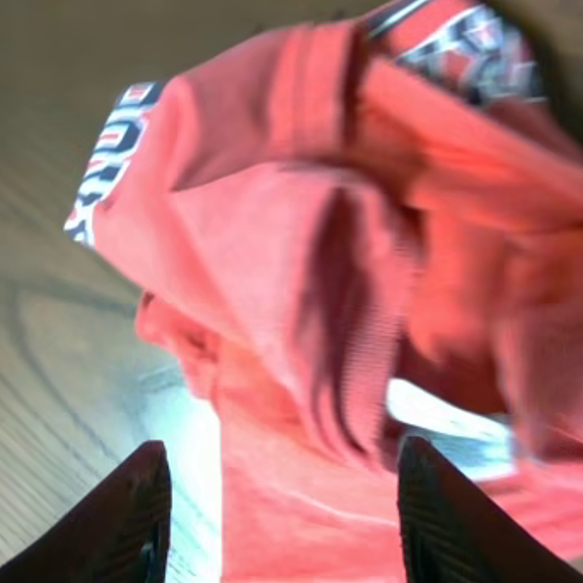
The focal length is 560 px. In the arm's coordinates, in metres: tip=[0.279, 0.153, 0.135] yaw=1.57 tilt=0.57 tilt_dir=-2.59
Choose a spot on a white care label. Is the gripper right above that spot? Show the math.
White care label: at (466, 435)
Spot straight below the gripper: (363, 409)
Offset right in the image: about 0.030 m
Offset up in the image: about -0.007 m
Image right, in the arm's axes = (cos(yaw), sin(yaw)) = (cos(1.57), sin(1.57)) = (0.001, 1.000)
Image up, in the arm's axes = (-sin(yaw), cos(yaw)) = (-1.000, 0.001)
Move = offset right * image right + offset up * image up = 0.030 * (0.001, 1.000) + (-0.007) * (-1.000, 0.001) = (0.007, 0.030) m
New position = tip + move = (0.279, 0.153) + (0.007, 0.030) = (0.286, 0.183) m
Distance to move = sqrt(0.007^2 + 0.030^2) = 0.031 m
Lined up (within 0.02 m)? 0.031 >= 0.02, so no
